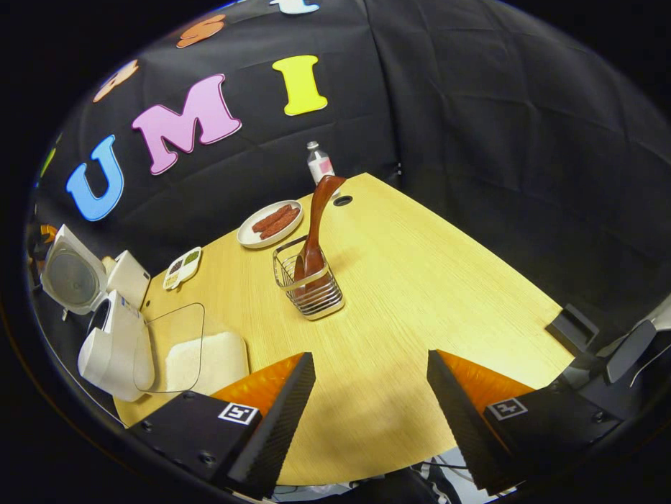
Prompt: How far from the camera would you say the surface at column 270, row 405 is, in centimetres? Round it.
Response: Looks like 8 cm.

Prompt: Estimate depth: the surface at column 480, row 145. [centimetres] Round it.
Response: 56 cm or so.

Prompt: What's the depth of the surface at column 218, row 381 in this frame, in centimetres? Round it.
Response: About 27 cm from the camera.

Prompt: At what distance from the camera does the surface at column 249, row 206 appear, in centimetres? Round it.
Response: 80 cm, roughly.

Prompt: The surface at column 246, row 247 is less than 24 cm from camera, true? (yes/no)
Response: no

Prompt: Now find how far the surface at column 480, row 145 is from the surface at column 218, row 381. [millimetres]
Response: 939 mm

